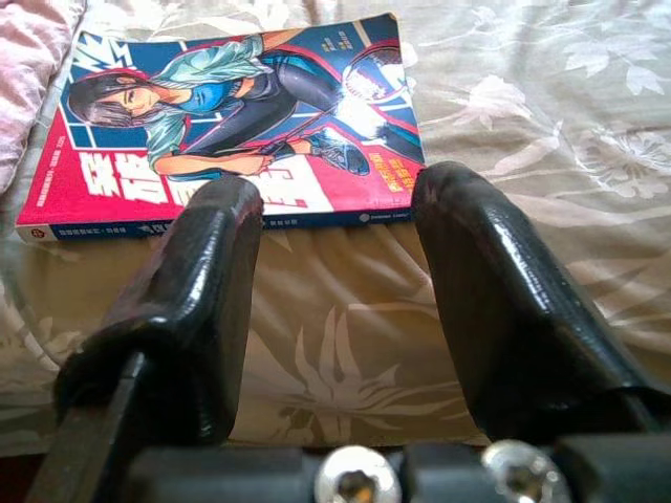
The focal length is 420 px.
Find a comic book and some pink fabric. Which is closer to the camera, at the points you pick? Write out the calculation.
Comic book: at (301, 112), depth: about 24.5 cm
Pink fabric: at (36, 26), depth: about 28.0 cm
Depths: 24.5 < 28.0
Closer: comic book
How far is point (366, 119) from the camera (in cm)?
24.2
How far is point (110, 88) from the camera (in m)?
0.257
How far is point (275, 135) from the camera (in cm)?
23.7
